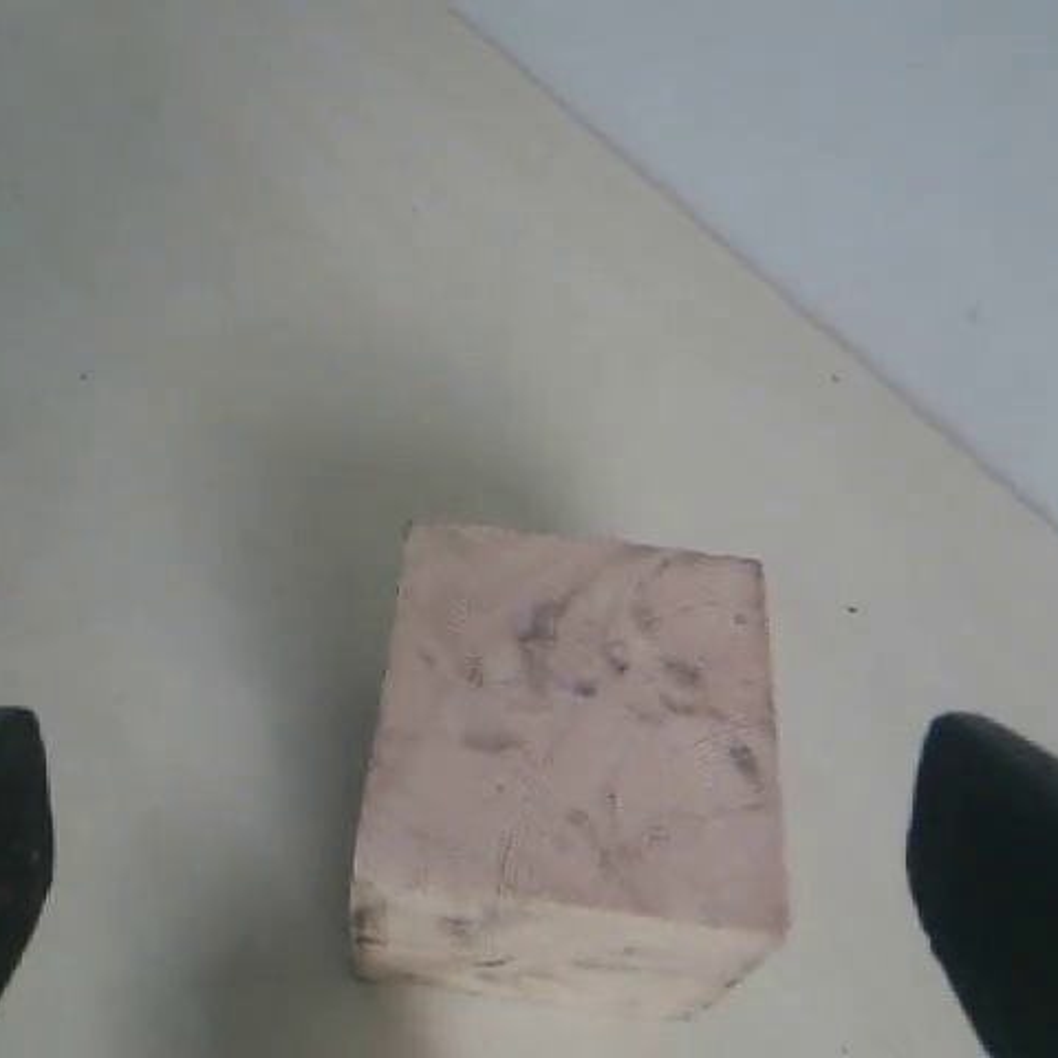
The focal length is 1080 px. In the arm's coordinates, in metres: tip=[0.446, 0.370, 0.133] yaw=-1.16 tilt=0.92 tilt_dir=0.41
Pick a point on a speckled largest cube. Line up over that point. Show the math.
Speckled largest cube: pixel (571, 730)
Where the gripper would land: (462, 943)
Error right in the image ~ 0.020 m
Error up in the image ~ 0.034 m
Image right, in the arm's axes = (cos(yaw), sin(yaw)) = (cos(-1.16), sin(-1.16)) = (0.399, -0.917)
Image up, in the arm's axes = (-sin(yaw), cos(yaw)) = (0.917, 0.399)
Move = error right * image right + error up * image up = 0.020 * (0.399, -0.917) + 0.034 * (0.917, 0.399) = (0.039, -0.005) m
New position = tip + move = (0.446, 0.370) + (0.039, -0.005) = (0.485, 0.365) m
Distance to move = sqrt(0.039**2 + (-0.005)**2) = 0.039 m
Already lined up (within 0.02 m)? 0.039 >= 0.02, so no
